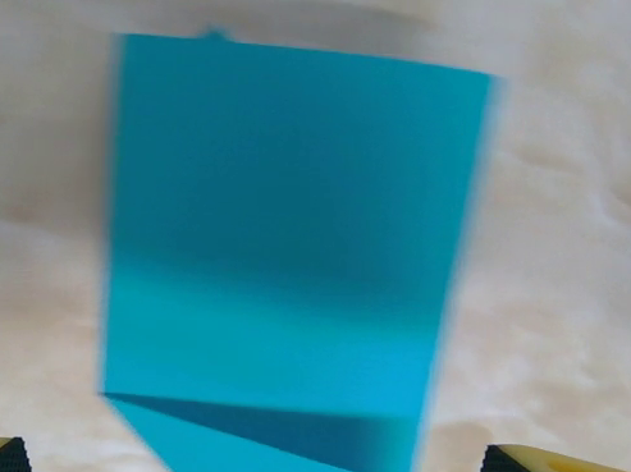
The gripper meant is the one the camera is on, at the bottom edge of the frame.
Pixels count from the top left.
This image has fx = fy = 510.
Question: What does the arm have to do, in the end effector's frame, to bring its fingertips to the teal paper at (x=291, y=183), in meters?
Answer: Go 0.011 meters right, 0.032 meters up and 0.080 meters forward.

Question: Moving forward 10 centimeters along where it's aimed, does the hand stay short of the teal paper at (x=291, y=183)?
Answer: No.

